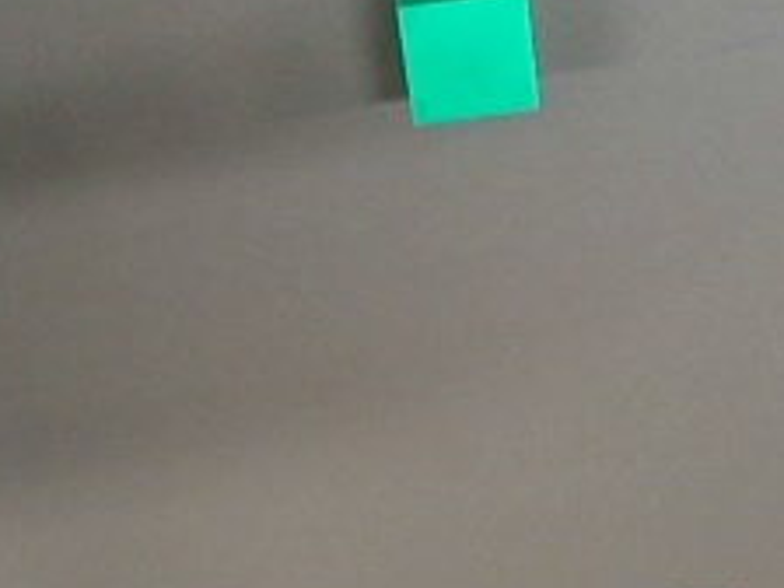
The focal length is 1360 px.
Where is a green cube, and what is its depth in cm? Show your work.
Pixel: (463, 15)
Edge pixels: (405, 50), (533, 32)
Size in pixels = √((533 - 405)² + (50 - 32)²) = 129 px
Physical size ≈ 3.6 cm
Distance = focal length · physical size / size in pixels = 1360 · 3.6 / 129 = 38.0 cm
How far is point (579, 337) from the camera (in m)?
0.451
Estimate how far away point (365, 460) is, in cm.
47.0
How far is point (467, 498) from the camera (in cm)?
47.6
